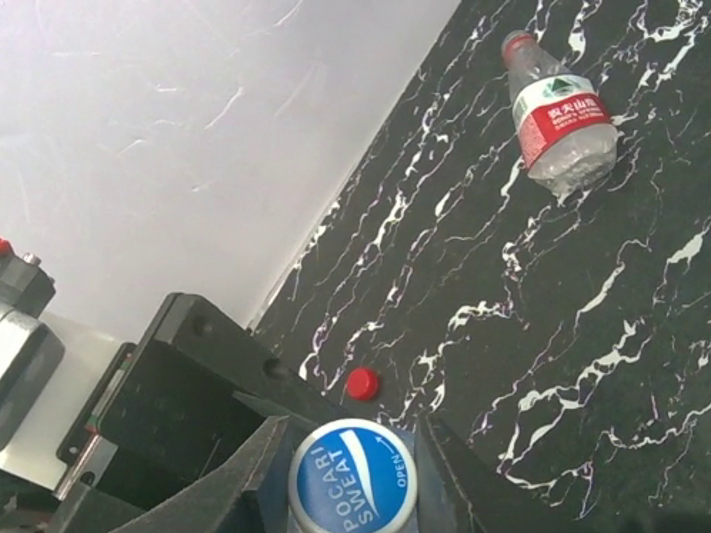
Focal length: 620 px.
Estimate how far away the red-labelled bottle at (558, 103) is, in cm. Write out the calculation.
Real span ≈ 6.7 cm
Endpoints: (517, 127), (592, 85)
Apparent span = √((592 − 517)² + (127 − 85)²) = 86 px
Depth = focal length × real span / apparent span = 620 × 6.7 / 86 = 48.3 cm
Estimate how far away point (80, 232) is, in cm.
66.2
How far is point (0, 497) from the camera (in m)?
0.306
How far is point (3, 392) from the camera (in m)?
0.184
